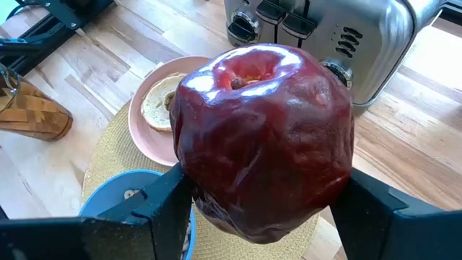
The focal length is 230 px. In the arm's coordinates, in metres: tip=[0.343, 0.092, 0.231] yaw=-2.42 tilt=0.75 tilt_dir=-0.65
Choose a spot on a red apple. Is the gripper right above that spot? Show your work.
Red apple: pixel (263, 137)
Going straight down, the gripper lands at: (258, 170)
Offset right in the image ~ 0.006 m
Offset up in the image ~ -0.001 m
Image right, in the arm's axes = (cos(yaw), sin(yaw)) = (cos(-2.42), sin(-2.42)) = (-0.751, -0.661)
Image up, in the arm's axes = (-sin(yaw), cos(yaw)) = (0.661, -0.751)
Move = offset right * image right + offset up * image up = 0.006 * (-0.751, -0.661) + (-0.001) * (0.661, -0.751) = (-0.005, -0.003) m
New position = tip + move = (0.343, 0.092) + (-0.005, -0.003) = (0.338, 0.089) m
Distance to move = sqrt((-0.005)**2 + (-0.003)**2) = 0.006 m
Lined up (within 0.02 m)? 0.006 < 0.02, so yes
